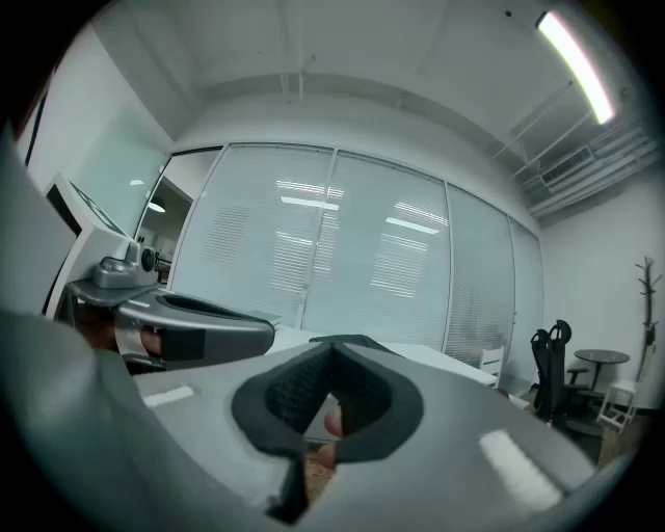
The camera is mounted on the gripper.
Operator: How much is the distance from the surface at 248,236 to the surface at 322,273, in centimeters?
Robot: Around 60.8 cm.
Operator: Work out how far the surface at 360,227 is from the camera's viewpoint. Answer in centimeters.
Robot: Around 112.4 cm.
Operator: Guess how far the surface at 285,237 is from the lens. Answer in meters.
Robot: Around 1.068 m.
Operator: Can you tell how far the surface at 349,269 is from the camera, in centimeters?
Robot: Around 106.2 cm.
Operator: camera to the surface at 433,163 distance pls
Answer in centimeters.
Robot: Around 131.1 cm.
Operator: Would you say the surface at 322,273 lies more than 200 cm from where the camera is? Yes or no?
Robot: No.
